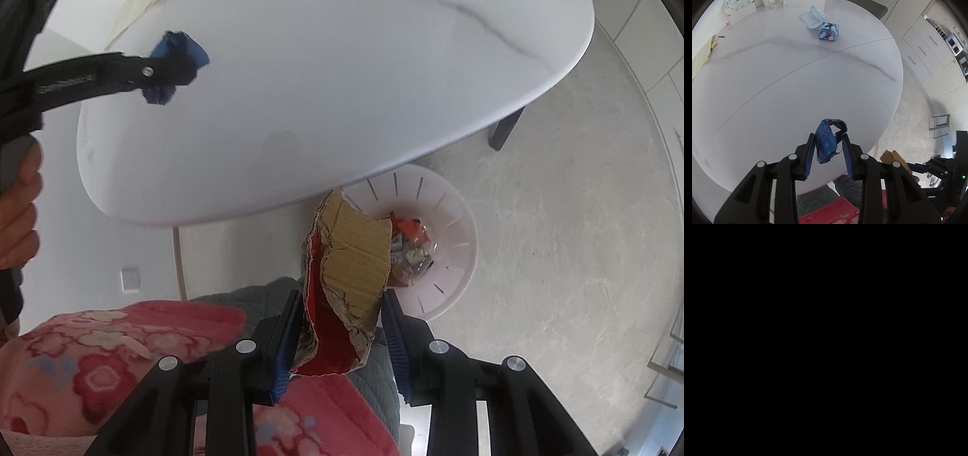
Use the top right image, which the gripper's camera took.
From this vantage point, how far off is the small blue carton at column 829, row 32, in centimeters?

Somewhere near 21.9 centimeters.

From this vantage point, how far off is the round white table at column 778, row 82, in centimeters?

Somewhere near 21.4 centimeters.

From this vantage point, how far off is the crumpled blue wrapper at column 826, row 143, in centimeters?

Somewhere near 9.8 centimeters.

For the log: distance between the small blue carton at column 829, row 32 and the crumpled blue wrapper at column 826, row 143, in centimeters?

Roughly 26.6 centimeters in a straight line.

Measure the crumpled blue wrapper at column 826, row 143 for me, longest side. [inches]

Roughly 2.1 inches.

